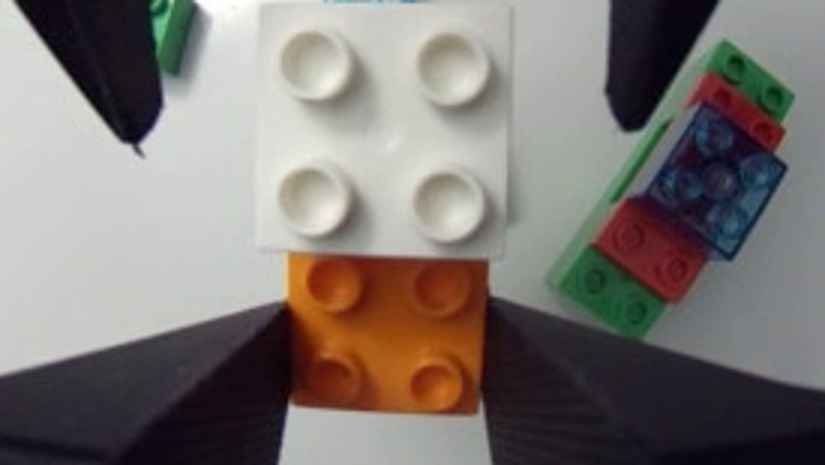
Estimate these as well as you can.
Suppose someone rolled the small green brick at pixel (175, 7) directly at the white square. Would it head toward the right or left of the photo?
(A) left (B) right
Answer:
B
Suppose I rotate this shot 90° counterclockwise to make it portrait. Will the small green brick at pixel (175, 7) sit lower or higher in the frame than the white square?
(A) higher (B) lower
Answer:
B
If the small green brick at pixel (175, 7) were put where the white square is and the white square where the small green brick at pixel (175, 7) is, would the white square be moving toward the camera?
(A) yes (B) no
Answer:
B
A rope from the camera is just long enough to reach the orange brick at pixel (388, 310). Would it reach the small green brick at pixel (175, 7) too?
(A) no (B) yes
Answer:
A
